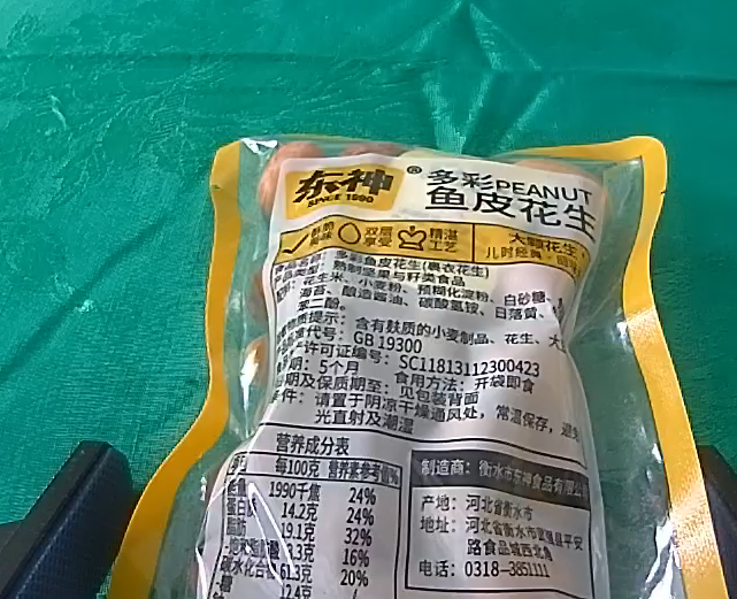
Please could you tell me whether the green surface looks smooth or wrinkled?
Wrinkled
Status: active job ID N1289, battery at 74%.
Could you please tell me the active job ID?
N1289
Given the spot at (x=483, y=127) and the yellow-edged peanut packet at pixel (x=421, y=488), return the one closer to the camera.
The yellow-edged peanut packet at pixel (x=421, y=488).
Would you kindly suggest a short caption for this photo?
Snack packet between gripper fingers
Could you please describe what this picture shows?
A clear, yellow-edged packet of coated peanuts with a Chinese label lies on a wrinkled green surface, with dark gripper fingers at the lower left and right edges.
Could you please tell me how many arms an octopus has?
An octopus has eight arms.
